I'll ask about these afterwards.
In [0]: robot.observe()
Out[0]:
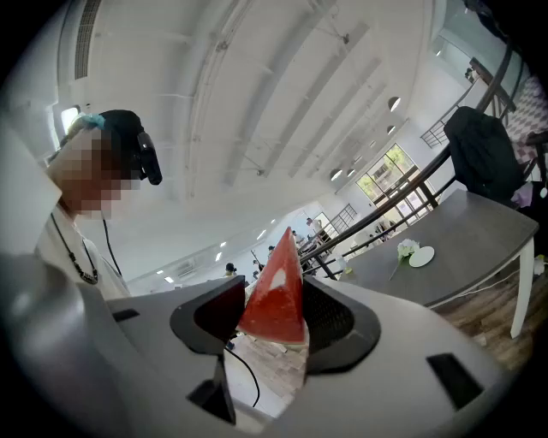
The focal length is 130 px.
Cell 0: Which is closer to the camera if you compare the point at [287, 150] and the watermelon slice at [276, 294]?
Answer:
The watermelon slice at [276, 294].
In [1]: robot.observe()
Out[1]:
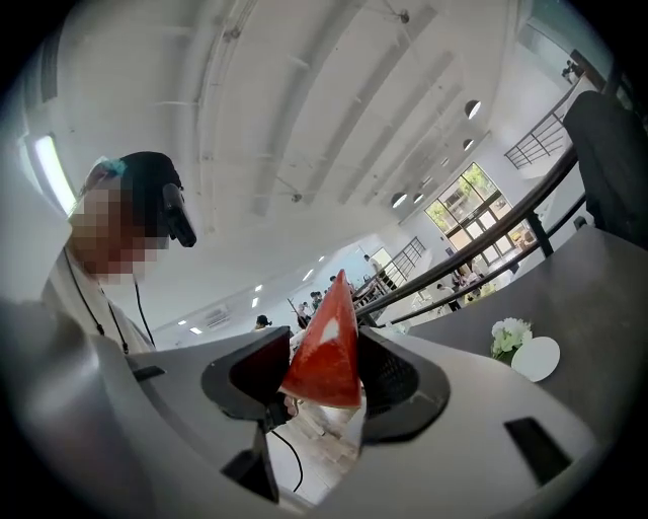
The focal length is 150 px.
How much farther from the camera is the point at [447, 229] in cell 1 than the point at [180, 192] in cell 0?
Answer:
3.08 meters.
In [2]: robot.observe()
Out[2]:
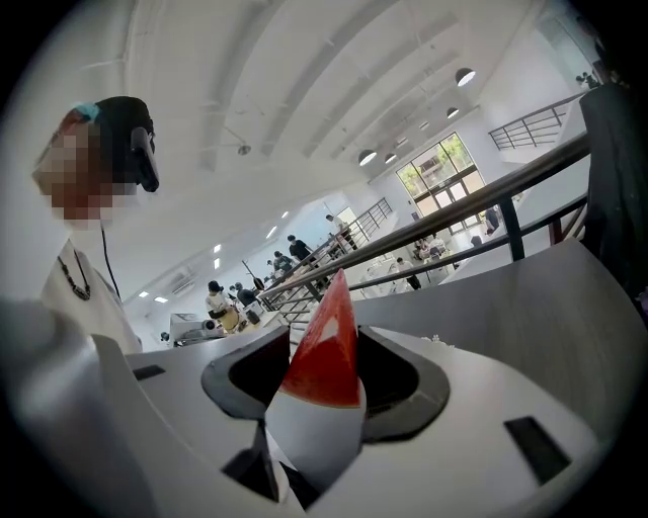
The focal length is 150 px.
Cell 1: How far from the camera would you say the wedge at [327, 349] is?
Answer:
0.08 meters.
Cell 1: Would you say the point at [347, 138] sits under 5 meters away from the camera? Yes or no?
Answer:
Yes.
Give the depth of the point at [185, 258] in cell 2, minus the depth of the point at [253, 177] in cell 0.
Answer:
-2.00 meters.
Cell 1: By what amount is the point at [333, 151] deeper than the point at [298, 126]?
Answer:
0.98 meters.
